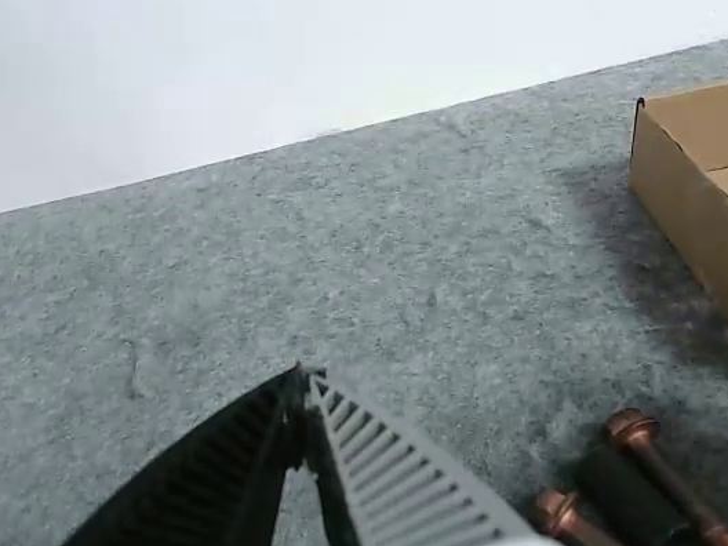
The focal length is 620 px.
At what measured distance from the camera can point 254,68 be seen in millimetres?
418

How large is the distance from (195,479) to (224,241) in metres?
0.281

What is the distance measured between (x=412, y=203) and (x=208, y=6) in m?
0.180

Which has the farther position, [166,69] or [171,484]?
[166,69]

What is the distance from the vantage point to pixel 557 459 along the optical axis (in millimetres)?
221

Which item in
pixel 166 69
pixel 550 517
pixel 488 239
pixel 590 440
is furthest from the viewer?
pixel 166 69

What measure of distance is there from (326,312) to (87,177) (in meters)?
0.245

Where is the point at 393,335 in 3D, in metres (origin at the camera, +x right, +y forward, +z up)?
(0.013, 0.282, -0.029)

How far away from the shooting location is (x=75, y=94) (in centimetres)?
40.8

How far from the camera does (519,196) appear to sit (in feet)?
1.154

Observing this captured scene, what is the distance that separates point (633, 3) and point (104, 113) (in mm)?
368

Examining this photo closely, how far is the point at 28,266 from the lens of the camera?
14.97 inches

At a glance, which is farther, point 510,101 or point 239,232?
point 510,101

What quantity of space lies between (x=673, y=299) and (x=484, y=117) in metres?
0.203

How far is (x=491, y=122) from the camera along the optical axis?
1.389ft

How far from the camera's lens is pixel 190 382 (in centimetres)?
28.0

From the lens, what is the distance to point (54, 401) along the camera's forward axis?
0.935 ft

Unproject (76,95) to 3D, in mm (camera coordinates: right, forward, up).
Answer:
(-190, 409, 117)

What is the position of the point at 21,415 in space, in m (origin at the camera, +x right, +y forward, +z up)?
(-0.158, 0.281, -0.066)

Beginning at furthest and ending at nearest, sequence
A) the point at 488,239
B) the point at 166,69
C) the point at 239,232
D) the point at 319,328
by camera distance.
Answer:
the point at 166,69 → the point at 239,232 → the point at 488,239 → the point at 319,328

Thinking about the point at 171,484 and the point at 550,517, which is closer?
the point at 171,484

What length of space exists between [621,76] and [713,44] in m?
0.078

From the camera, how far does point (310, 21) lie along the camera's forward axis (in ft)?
1.338
